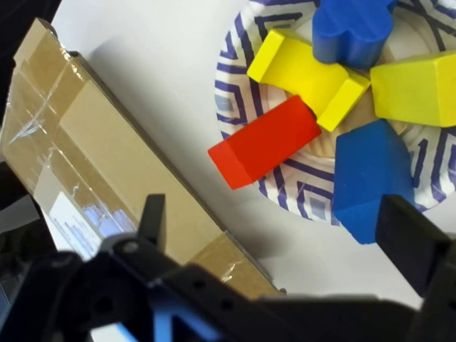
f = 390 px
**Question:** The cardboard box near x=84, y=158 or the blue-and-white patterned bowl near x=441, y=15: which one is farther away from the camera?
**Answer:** The cardboard box.

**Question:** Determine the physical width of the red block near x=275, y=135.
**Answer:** About 2.8 centimeters.

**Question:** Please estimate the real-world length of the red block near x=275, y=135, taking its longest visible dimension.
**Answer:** About 6.4 centimeters.

